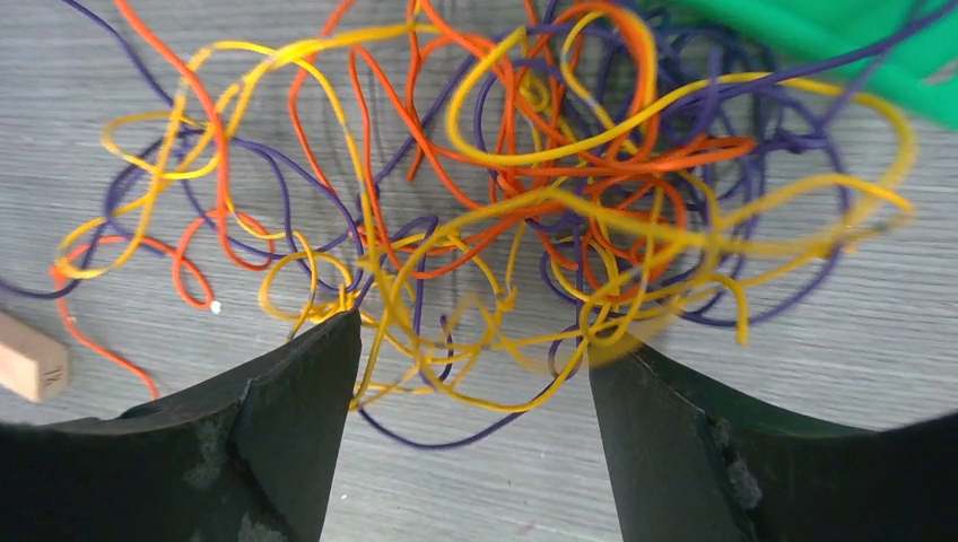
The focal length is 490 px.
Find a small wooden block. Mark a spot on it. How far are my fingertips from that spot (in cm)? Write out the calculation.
Where the fingertips would meet: pixel (471, 328), depth: about 14.9 cm
Small wooden block: pixel (34, 361), depth: about 21.3 cm
Forward = object depth - fingertip depth = 21.3 - 14.9 = 6.4 cm
Right of the fingertips: about -19.4 cm
Down from the fingertips: about 2.2 cm
Straight-line distance = sqrt(forward^2 + right^2 + down^2) = sqrt(6.4^2 + (-19.4)^2 + 2.2^2) = 20.5 cm
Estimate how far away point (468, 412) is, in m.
0.180
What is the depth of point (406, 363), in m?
0.180
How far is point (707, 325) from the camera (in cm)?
14.8
